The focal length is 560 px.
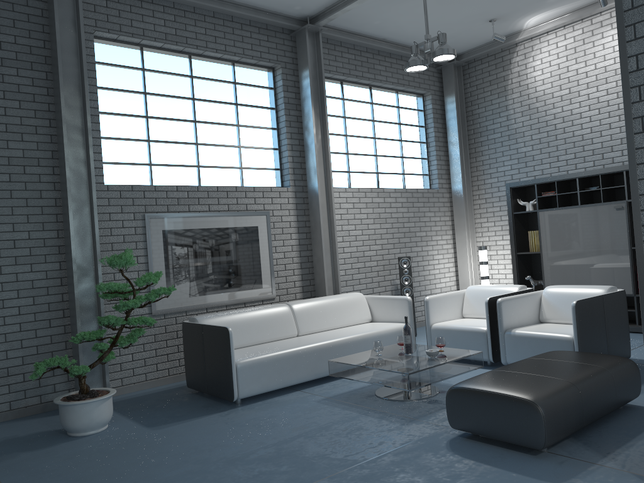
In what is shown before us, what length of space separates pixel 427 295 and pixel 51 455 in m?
5.62

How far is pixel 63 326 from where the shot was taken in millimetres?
5018

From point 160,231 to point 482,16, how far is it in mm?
4773

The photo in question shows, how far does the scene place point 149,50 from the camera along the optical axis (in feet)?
19.4

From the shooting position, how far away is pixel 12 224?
4.81 meters

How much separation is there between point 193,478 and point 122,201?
311 centimetres

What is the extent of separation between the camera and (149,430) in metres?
4.11

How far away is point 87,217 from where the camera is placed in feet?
16.4

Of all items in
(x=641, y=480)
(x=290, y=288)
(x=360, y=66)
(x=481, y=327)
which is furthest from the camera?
(x=360, y=66)

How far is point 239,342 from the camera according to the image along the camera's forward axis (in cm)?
521

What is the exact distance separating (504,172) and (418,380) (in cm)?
501

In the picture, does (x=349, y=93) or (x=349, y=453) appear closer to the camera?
(x=349, y=453)

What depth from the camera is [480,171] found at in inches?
334

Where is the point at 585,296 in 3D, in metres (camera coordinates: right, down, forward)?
(2.39, 0.50, 5.06)

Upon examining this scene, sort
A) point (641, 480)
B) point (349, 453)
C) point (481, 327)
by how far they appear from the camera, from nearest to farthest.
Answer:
point (641, 480)
point (349, 453)
point (481, 327)

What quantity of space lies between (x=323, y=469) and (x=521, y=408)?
1.15 m

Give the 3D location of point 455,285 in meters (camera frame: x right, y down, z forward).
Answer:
(2.05, 0.67, 8.61)

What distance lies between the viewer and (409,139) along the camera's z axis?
27.7 feet

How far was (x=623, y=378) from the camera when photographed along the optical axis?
3621 mm

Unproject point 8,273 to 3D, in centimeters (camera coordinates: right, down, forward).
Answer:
(-268, 28, 476)

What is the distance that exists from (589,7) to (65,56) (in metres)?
6.07

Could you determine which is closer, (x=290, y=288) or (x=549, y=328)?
(x=549, y=328)
